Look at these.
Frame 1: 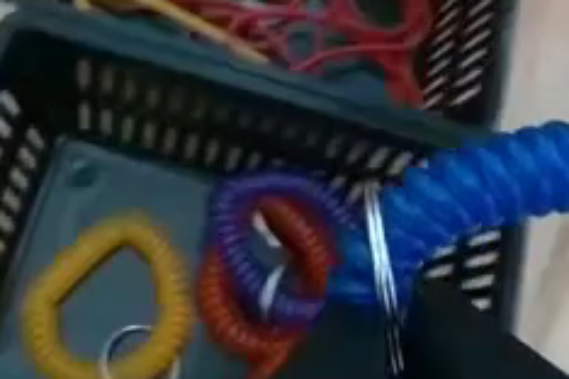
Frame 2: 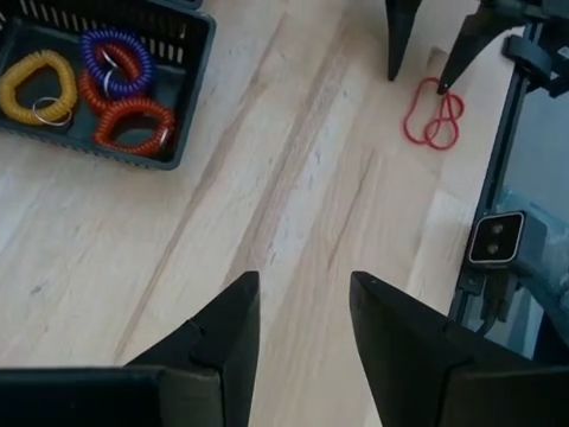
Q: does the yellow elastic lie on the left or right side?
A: Left.
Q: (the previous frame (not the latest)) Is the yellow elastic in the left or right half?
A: Left.
